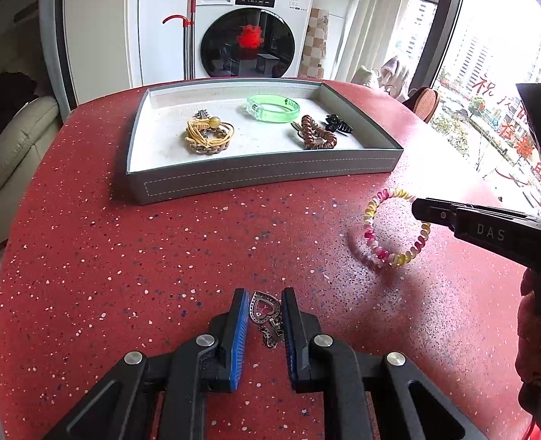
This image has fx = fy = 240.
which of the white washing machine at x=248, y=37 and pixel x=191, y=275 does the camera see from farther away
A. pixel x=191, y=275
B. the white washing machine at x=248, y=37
B
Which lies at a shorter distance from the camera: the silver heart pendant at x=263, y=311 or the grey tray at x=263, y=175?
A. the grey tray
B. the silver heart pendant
B
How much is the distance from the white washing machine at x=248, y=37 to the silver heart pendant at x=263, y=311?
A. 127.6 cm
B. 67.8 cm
A
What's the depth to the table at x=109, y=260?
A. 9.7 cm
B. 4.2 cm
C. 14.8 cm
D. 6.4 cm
C
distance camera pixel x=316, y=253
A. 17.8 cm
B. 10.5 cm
A
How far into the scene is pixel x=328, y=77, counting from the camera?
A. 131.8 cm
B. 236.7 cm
A
